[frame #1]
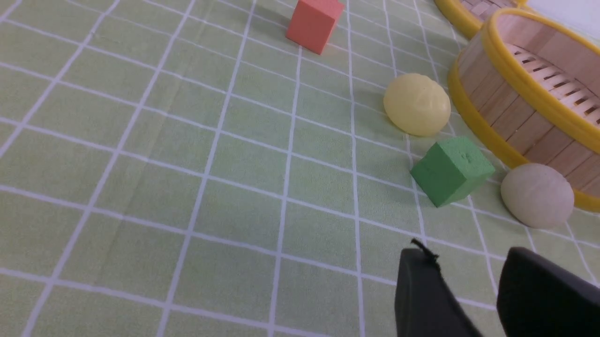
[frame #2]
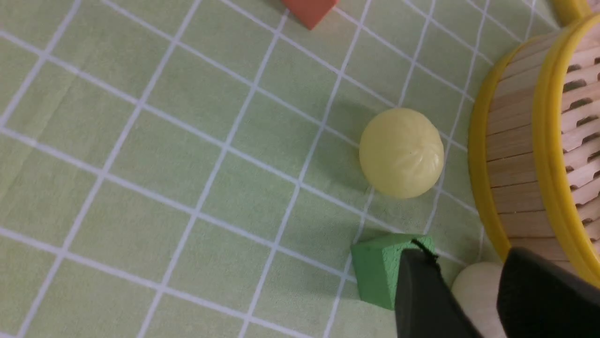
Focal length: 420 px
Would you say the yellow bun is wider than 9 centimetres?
no
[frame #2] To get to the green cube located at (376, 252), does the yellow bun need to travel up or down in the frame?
down
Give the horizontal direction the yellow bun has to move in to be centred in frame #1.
left
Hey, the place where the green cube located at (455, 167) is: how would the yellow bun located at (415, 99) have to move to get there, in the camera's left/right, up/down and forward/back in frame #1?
right by 1.4 centimetres, down by 5.4 centimetres, back by 4.6 centimetres
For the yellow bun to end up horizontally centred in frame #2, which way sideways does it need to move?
left
